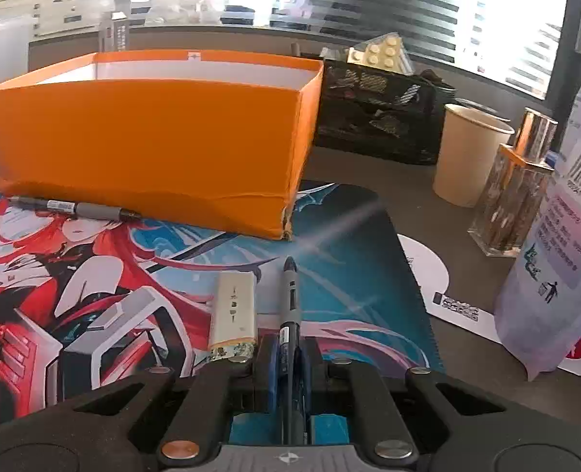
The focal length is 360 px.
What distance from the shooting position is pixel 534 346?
0.17m

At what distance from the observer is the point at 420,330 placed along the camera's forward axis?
193 millimetres

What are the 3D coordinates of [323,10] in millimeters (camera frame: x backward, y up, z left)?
(-435, 317, -47)

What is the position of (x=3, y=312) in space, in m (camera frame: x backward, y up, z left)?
(-0.160, -0.042, 0.169)

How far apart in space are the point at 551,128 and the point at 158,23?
20.82 inches

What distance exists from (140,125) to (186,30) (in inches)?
13.72

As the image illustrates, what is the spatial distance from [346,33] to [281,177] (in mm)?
348

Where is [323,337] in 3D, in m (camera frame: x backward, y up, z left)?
(-0.182, -0.053, -0.017)

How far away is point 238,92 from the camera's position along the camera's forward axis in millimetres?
195

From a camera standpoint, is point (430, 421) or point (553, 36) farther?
point (553, 36)

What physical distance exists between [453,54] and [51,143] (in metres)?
0.51

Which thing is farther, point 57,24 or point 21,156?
point 57,24

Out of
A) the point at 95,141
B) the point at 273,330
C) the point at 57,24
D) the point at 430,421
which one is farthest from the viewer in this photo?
the point at 57,24

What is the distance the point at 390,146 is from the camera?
423 millimetres

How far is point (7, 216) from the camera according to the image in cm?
23.7

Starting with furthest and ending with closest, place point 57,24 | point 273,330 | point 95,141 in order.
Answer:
point 57,24 > point 95,141 > point 273,330

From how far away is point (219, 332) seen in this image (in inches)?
6.56

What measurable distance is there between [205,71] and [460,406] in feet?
1.30

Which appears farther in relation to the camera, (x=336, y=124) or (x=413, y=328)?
(x=336, y=124)

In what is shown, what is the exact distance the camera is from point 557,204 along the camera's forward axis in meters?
0.16

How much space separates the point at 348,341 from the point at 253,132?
13.0cm

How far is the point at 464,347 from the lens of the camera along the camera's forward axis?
18.5cm

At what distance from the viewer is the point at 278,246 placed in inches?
9.62
